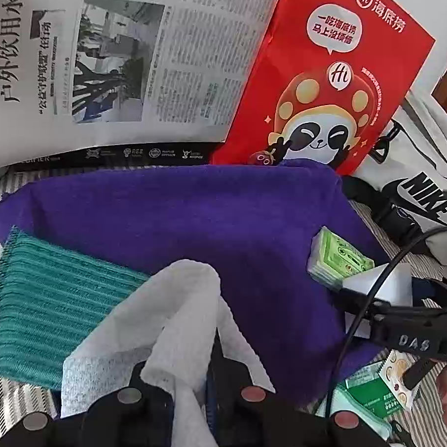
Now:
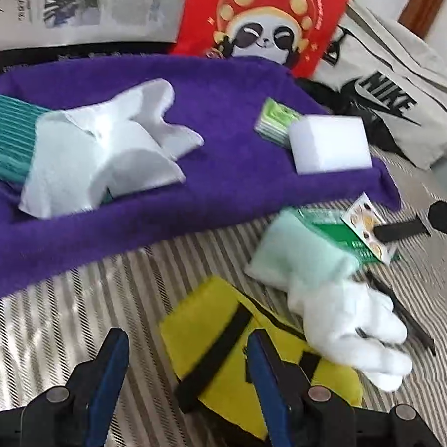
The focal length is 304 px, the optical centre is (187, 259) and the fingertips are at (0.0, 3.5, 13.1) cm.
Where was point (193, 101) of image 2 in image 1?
[240, 223]
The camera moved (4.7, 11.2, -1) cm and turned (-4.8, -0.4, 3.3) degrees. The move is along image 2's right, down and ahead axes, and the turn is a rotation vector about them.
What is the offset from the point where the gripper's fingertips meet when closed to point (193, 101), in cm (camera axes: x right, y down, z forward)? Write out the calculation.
Match in image 1: (240, 223)
Lens distortion: too large to triangulate
Depth by eye ≈ 28.7 cm
Right of the camera ≈ 0.6 cm
Down from the camera ≈ -16.6 cm
Offset = (right, down, depth) - fingertips = (0.6, -16.6, 28.7) - (0.0, 3.5, 13.1) = (0.6, -20.1, 15.6) cm
Between the fingers? no
